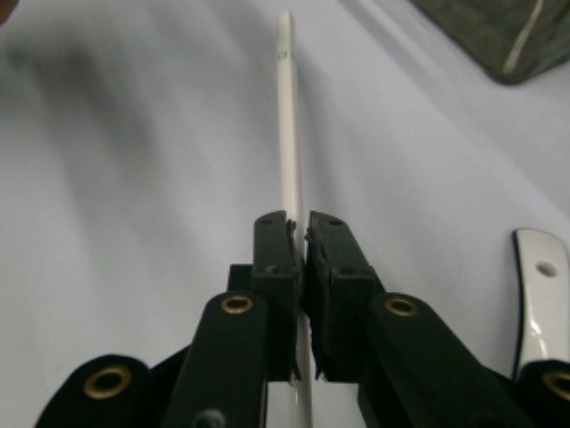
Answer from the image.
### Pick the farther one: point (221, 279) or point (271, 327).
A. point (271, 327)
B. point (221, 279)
B

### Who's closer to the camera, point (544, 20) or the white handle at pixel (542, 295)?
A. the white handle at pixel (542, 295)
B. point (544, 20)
A

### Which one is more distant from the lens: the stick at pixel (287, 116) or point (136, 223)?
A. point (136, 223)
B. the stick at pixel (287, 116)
A

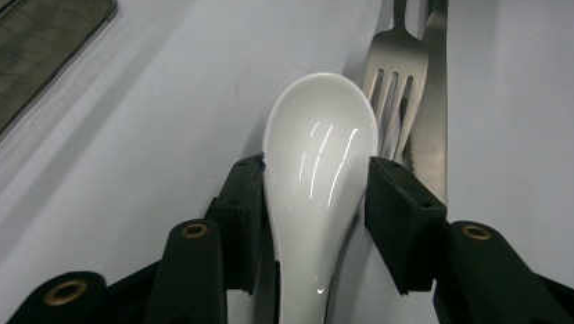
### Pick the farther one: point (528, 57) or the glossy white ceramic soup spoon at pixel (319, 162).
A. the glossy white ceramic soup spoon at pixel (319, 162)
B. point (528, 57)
B

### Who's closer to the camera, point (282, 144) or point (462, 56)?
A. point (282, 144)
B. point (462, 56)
A

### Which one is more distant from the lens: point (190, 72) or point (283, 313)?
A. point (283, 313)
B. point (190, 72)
B

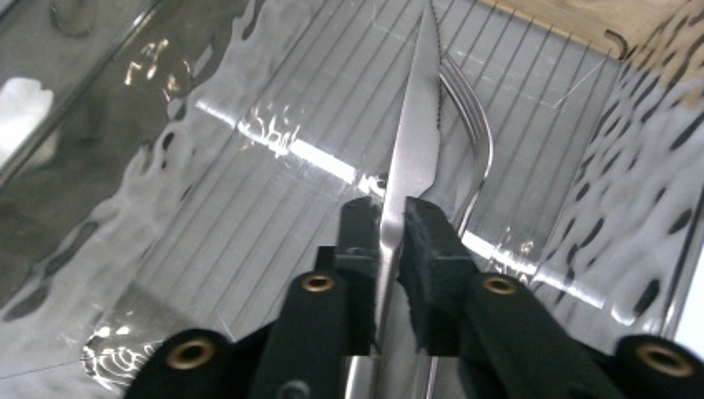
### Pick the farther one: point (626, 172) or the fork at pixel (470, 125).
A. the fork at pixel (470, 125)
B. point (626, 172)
A

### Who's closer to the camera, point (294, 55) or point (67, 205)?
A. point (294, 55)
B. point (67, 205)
B

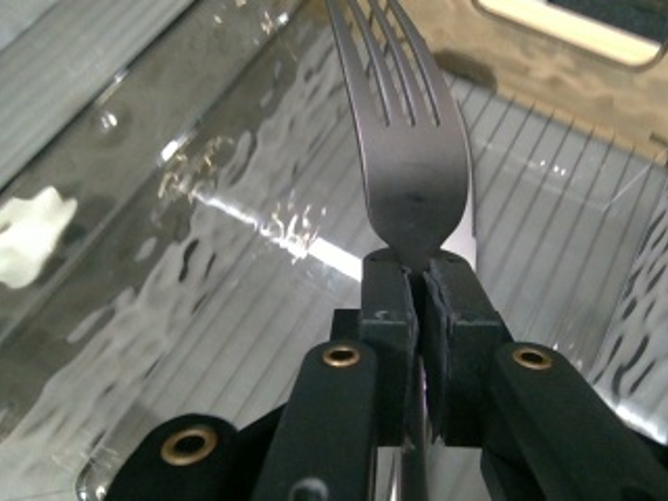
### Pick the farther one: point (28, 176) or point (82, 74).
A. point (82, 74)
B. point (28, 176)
A

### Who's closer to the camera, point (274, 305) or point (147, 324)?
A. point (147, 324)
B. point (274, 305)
A

